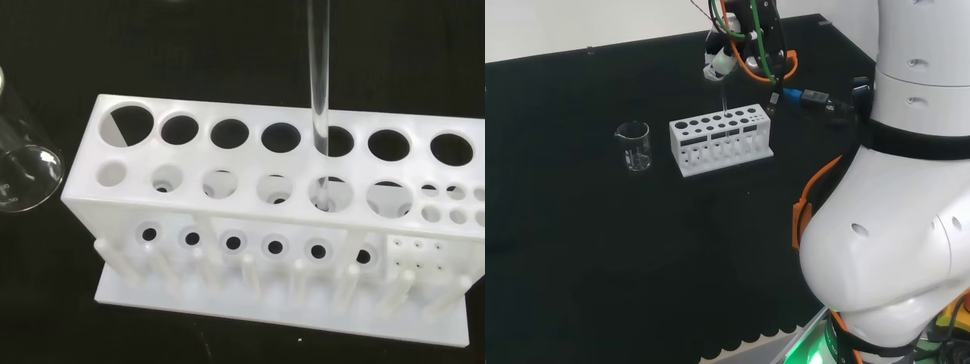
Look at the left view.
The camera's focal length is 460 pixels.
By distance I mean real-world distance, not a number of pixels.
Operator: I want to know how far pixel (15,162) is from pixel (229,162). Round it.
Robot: 15 cm
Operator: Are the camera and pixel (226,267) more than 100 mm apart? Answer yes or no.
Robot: yes
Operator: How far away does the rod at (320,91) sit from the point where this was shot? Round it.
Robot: 21 cm
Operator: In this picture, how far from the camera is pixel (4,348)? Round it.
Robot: 29 cm
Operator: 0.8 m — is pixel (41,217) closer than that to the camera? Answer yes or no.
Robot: yes
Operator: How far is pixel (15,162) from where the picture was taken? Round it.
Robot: 30 cm
